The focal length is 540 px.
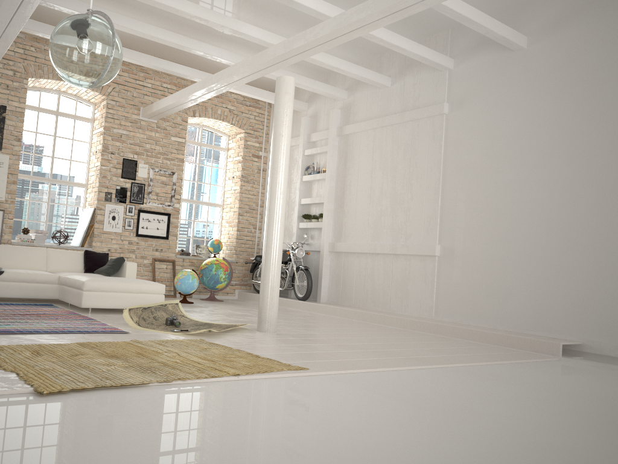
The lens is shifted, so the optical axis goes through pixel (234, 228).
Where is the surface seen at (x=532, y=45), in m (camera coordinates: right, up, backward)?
(4.12, 2.55, -7.45)

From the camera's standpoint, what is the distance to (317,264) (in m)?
10.6

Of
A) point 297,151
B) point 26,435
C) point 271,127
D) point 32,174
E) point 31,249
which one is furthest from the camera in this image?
point 271,127

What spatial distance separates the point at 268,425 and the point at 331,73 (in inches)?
364

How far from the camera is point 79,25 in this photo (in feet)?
11.6

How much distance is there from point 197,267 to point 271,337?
545 centimetres

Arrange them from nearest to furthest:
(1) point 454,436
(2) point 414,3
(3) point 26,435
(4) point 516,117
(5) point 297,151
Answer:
1. (3) point 26,435
2. (1) point 454,436
3. (2) point 414,3
4. (4) point 516,117
5. (5) point 297,151

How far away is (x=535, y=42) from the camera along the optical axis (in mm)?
7415

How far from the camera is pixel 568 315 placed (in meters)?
6.71

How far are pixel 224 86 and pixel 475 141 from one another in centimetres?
387

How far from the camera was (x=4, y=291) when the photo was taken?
7227mm

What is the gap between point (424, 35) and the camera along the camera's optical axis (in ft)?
29.2

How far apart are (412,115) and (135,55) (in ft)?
15.7

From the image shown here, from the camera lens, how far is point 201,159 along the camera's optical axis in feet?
39.9

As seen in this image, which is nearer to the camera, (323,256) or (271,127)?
(323,256)

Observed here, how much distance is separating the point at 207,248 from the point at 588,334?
7.54m

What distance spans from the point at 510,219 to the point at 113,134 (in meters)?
6.98

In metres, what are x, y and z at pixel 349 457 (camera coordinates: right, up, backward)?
(0.51, -1.01, -2.38)

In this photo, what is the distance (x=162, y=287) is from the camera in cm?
734

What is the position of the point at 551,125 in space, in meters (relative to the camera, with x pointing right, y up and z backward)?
(4.20, 1.36, -7.12)

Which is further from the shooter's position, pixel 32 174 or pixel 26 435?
pixel 32 174

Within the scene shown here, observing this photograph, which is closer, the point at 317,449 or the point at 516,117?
the point at 317,449

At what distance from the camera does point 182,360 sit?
4.15 meters
